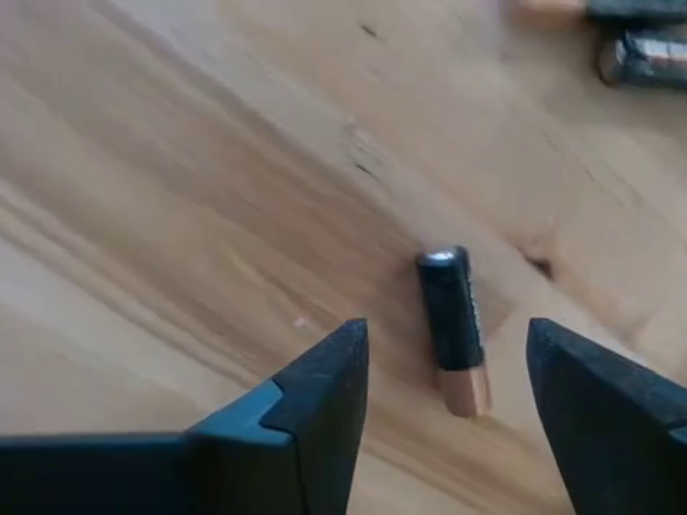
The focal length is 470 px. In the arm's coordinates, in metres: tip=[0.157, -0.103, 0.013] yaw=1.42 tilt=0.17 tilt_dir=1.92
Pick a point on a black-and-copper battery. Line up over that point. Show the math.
Black-and-copper battery: at (445, 271)
Where the gripper would land: (439, 306)
Offset right in the picture ≈ 0.001 m
Offset up in the picture ≈ 0.010 m
Picture right, in the arm's axes = (cos(yaw), sin(yaw)) = (cos(1.42), sin(1.42)) = (0.150, 0.989)
Picture up, in the arm's axes = (-sin(yaw), cos(yaw)) = (-0.989, 0.150)
Move = offset right · picture right + offset up · picture up = 0.001 · (0.150, 0.989) + 0.010 · (-0.989, 0.150) = (-0.010, 0.002) m
Goal = tip + move = (0.157, -0.103) + (-0.010, 0.002) = (0.147, -0.101) m
Length of the move = √((-0.010)² + 0.002²) = 0.010 m
Lined up before the move (within 0.02 m)? 0.010 < 0.02, so yes
